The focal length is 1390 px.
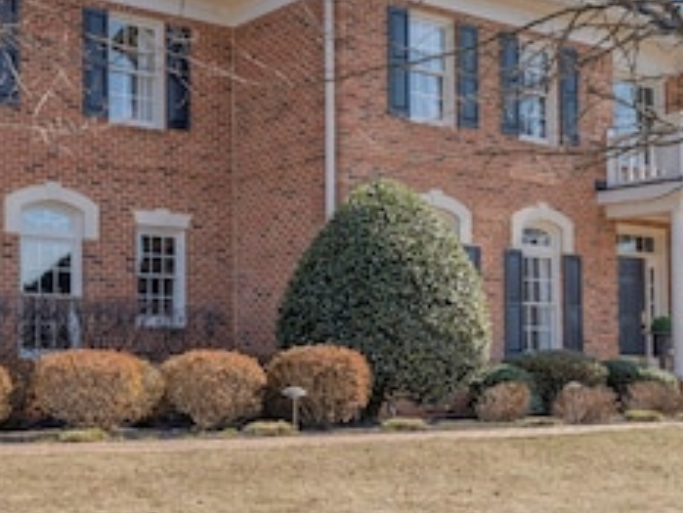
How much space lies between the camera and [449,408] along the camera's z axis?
56.9 feet

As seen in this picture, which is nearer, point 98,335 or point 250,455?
point 250,455

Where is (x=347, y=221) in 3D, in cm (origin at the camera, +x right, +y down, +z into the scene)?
(7, -43, 1658)

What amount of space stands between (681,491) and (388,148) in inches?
344

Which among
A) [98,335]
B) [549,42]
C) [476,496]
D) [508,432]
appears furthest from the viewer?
[98,335]

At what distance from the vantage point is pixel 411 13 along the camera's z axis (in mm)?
19030

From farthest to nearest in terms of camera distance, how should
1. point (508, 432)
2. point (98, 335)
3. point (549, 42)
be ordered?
point (98, 335) → point (508, 432) → point (549, 42)

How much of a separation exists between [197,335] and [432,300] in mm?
3866

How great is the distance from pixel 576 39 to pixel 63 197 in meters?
8.22

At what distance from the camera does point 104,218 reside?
60.2 feet

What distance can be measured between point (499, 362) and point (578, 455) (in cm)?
670

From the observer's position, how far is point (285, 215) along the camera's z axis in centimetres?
1882

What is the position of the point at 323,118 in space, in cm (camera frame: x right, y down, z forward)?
(-23, -183, 1828)

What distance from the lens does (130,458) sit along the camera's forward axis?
11724 millimetres

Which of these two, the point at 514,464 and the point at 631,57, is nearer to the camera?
the point at 631,57

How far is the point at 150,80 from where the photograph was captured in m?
19.1

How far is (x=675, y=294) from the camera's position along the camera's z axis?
21329 millimetres

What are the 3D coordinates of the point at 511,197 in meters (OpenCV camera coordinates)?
(2.51, -0.88, 20.54)

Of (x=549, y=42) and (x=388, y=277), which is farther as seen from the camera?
(x=388, y=277)

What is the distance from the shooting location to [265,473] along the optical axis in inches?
440

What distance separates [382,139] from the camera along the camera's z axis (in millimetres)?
18739

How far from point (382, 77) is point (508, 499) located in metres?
9.30

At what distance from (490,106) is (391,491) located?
10.4 meters
